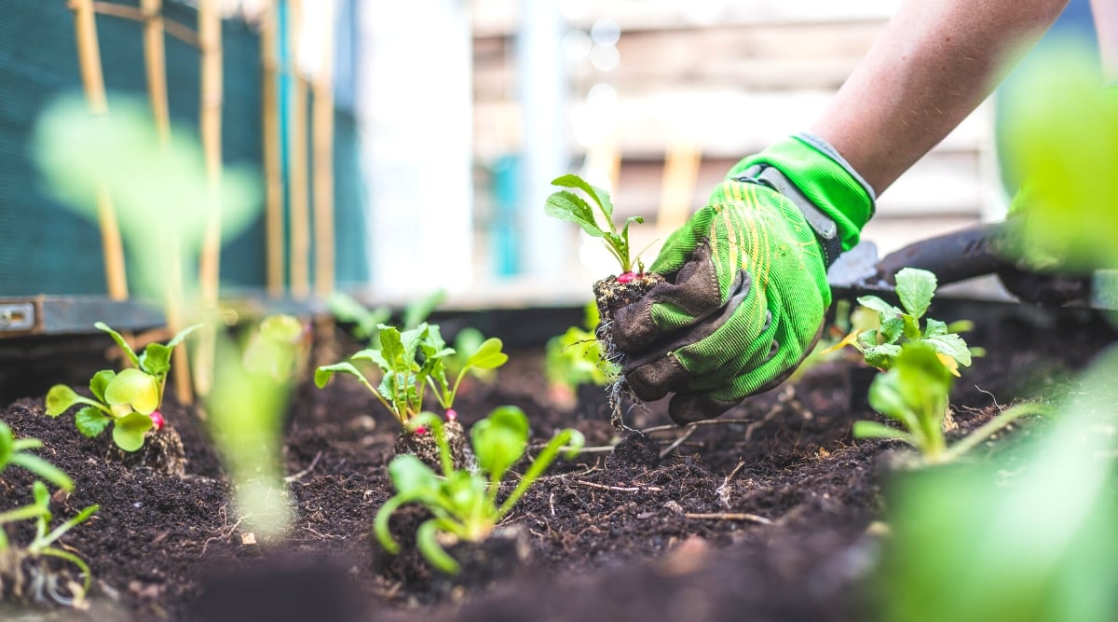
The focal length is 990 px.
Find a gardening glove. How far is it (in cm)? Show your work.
Position in the image: (743, 280)
Endpoints: (659, 398), (838, 155)
Apparent size = sqrt((838 - 659)**2 + (398 - 155)**2) = 302 px
Real size ~ 16.5 cm
Distance = focal length * real size / apparent size = 990 * 16.5 / 302 = 54.1 cm
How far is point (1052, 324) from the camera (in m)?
0.80
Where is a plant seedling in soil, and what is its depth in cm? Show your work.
Position in the image: (468, 487)
Endpoints: (380, 543), (572, 429)
Apparent size = sqrt((572 - 380)**2 + (543 - 429)**2) = 223 px
Real size ~ 9.0 cm
Distance = focal length * real size / apparent size = 990 * 9.0 / 223 = 40.0 cm
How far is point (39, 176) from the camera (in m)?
0.71
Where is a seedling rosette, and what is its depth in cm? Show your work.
Position in the image: (617, 248)
Endpoints: (579, 177), (617, 421)
Apparent size = sqrt((617 - 579)**2 + (421 - 177)**2) = 247 px
Real size ~ 13.3 cm
Distance = focal length * real size / apparent size = 990 * 13.3 / 247 = 53.3 cm
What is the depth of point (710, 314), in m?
0.52
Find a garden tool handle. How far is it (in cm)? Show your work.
Position in the image: (982, 263)
Endpoints: (881, 258), (1089, 287)
Apparent size = sqrt((1089 - 881)**2 + (287 - 258)**2) = 210 px
Real size ~ 14.1 cm
Distance = focal length * real size / apparent size = 990 * 14.1 / 210 = 66.5 cm
